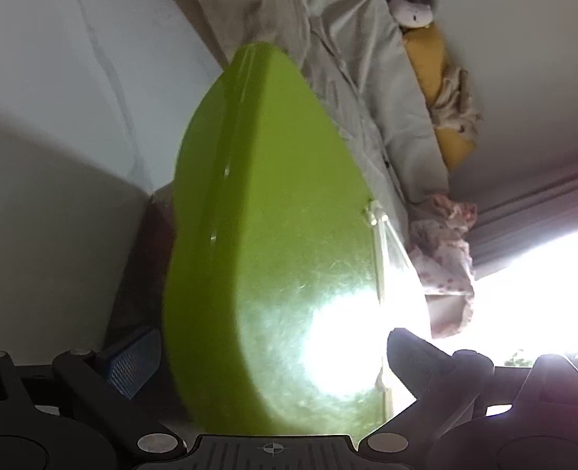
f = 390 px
farther from camera: the spot at <574, 68> than the spot at <105, 192>? (Y/N) -> Y.
farther from camera: the spot at <175, 112> than the spot at <427, 161>? (Y/N) -> N.
farther from camera: the spot at <217, 56> than the spot at <103, 330>? (Y/N) -> Y.
